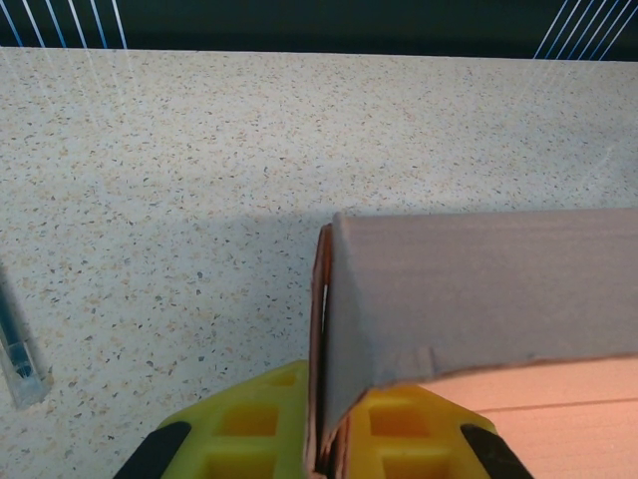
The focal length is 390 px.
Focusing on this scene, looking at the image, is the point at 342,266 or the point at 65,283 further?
the point at 65,283

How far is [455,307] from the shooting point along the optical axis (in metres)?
0.063

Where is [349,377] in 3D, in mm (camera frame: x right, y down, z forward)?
(5, 22, 60)

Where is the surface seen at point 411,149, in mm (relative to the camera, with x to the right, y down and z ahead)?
(81, -78, 338)

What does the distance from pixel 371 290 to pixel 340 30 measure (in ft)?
1.436

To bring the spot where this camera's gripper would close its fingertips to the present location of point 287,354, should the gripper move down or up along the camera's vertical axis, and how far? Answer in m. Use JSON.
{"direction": "down", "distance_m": 0.029}

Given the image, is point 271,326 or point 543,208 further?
point 543,208

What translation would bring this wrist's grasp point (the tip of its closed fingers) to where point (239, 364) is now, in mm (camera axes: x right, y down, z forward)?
(-43, 33, 113)

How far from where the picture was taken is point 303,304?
232 millimetres

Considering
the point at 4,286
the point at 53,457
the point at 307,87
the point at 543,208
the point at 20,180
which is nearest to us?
the point at 53,457

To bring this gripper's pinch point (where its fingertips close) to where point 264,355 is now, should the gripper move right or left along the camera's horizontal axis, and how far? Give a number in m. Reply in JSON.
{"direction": "left", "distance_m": 0.031}

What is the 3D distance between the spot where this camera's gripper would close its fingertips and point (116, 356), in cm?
15.3

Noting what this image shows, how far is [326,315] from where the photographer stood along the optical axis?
0.277 ft

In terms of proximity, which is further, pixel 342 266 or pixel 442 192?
pixel 442 192

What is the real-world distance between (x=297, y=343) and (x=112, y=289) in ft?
0.364

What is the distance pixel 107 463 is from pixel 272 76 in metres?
0.336

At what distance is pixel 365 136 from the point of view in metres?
0.341

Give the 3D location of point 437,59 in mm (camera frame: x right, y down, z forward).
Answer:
(137, -208, 448)

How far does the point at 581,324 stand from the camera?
0.205ft

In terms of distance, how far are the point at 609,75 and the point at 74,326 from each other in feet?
2.059

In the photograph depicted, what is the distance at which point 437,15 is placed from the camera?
0.441m

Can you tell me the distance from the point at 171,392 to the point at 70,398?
0.154ft

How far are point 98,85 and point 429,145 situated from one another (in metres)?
0.295

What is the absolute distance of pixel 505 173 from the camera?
0.337 meters

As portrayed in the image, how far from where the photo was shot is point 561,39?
0.500 meters

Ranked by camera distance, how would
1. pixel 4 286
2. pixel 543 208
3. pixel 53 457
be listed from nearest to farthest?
1. pixel 53 457
2. pixel 4 286
3. pixel 543 208

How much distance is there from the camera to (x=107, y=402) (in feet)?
0.610
